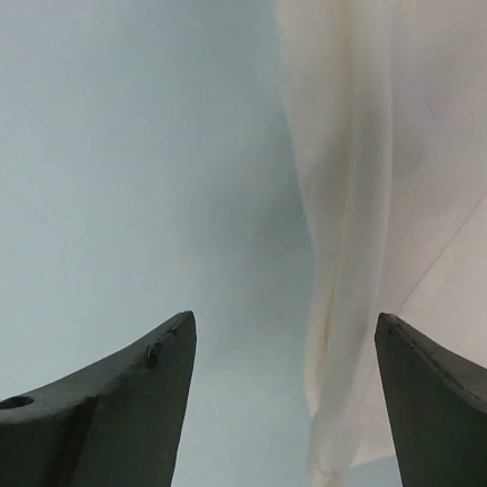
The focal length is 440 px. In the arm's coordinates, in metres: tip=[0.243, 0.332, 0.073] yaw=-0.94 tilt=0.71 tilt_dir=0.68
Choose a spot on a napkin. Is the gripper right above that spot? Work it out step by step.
Napkin: pixel (342, 337)
Spot straight below the gripper: (292, 288)
Gap right in the image ≈ 0.022 m
Gap up in the image ≈ -0.020 m
Image right, in the arm's axes = (cos(yaw), sin(yaw)) = (cos(-0.94), sin(-0.94)) = (0.590, -0.808)
Image up, in the arm's axes = (-sin(yaw), cos(yaw)) = (0.808, 0.590)
Move = gap right × image right + gap up × image up = 0.022 × (0.590, -0.808) + (-0.020) × (0.808, 0.590) = (-0.003, -0.030) m
Goal = tip + move = (0.243, 0.332) + (-0.003, -0.030) = (0.240, 0.302) m
Distance to move = √((-0.003)² + (-0.030)²) = 0.030 m
Lined up (within 0.02 m)? 0.030 ≥ 0.02, so no
